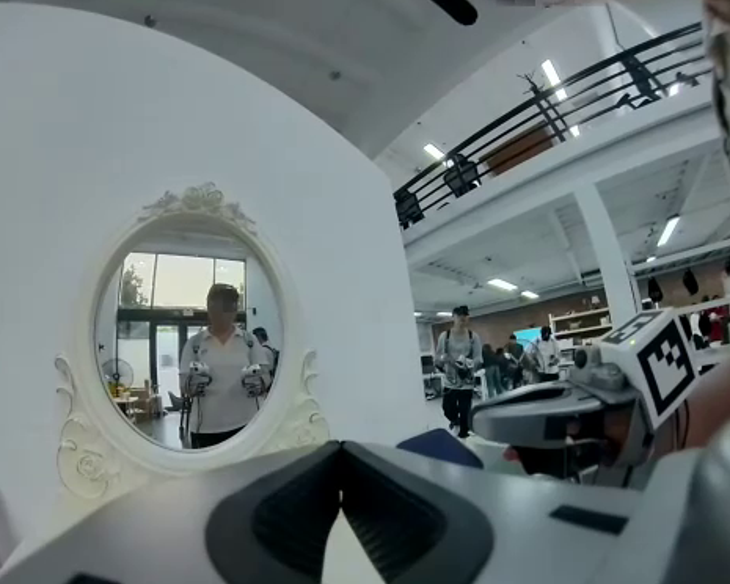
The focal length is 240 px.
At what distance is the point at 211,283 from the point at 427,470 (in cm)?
62.2

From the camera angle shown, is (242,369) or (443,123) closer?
(242,369)

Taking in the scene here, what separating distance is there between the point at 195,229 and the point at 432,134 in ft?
17.09

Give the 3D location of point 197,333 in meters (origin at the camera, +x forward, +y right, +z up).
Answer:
(0.477, -0.399, -0.091)

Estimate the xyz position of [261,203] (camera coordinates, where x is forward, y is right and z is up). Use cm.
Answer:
(64.9, -29.8, 26.9)

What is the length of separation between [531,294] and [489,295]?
43.22 inches

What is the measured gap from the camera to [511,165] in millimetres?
2542

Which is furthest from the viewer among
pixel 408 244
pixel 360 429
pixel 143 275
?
pixel 408 244

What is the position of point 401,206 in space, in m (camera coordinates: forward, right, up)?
(4.009, 0.622, 1.456)

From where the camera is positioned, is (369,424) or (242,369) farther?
(369,424)

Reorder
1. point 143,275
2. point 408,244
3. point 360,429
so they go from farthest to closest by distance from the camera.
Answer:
point 408,244
point 360,429
point 143,275

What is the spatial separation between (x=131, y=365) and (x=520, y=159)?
356.1 cm

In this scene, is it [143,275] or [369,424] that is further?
[369,424]

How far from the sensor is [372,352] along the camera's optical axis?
792 millimetres

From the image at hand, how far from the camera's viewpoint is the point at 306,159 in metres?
0.84

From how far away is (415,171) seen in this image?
16.796 feet

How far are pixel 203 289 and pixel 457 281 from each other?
15.205 feet

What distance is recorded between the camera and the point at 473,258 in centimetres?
392.0

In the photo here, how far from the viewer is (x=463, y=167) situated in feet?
9.86

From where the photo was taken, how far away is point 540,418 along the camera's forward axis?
5.41 inches

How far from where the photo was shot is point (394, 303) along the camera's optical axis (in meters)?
0.95

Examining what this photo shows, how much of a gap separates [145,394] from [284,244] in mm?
531

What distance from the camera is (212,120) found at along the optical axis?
0.61m
